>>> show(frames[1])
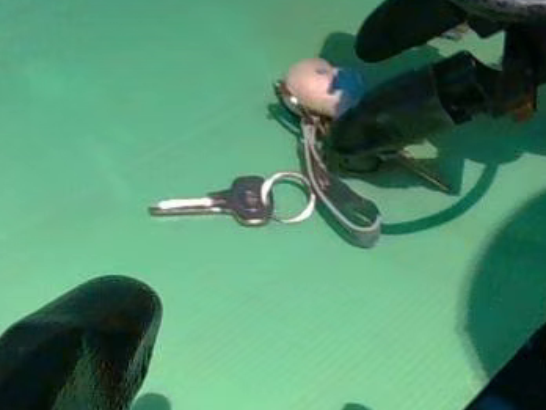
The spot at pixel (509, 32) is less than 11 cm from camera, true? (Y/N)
N.

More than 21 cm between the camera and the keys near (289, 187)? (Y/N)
Y.

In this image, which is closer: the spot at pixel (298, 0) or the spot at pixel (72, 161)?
That's the spot at pixel (72, 161).

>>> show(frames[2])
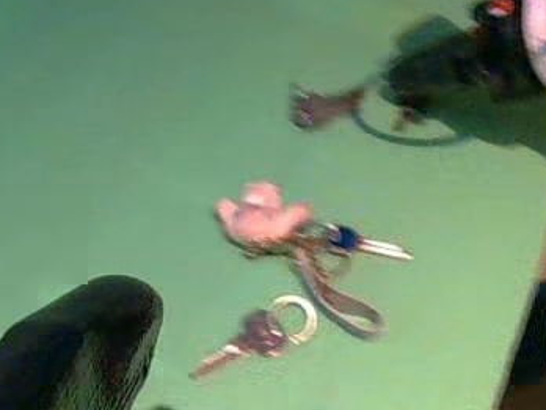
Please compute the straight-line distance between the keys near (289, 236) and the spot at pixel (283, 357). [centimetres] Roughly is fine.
Just about 7 cm.

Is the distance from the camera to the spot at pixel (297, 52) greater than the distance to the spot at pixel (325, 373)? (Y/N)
Y.

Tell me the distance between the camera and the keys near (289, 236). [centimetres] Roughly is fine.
Roughly 34 cm.

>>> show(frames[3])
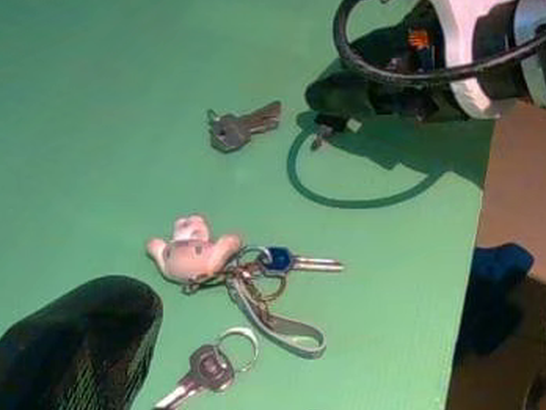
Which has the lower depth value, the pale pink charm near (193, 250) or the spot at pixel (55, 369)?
I'd say the spot at pixel (55, 369).

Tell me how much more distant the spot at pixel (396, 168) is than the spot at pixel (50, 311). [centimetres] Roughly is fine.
The spot at pixel (396, 168) sits 31 cm further back.

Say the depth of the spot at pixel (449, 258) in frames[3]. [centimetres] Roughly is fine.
Depth: 35 cm.

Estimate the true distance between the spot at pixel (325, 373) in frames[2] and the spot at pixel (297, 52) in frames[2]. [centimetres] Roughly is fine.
About 23 cm, straight-line.

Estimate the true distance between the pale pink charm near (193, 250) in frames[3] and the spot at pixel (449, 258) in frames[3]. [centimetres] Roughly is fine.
roughly 14 cm

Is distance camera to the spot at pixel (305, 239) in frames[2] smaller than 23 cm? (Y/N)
N.

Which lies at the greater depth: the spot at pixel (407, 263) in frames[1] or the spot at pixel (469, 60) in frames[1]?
Looks like the spot at pixel (407, 263) in frames[1].

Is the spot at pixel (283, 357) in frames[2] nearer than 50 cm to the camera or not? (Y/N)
Y.

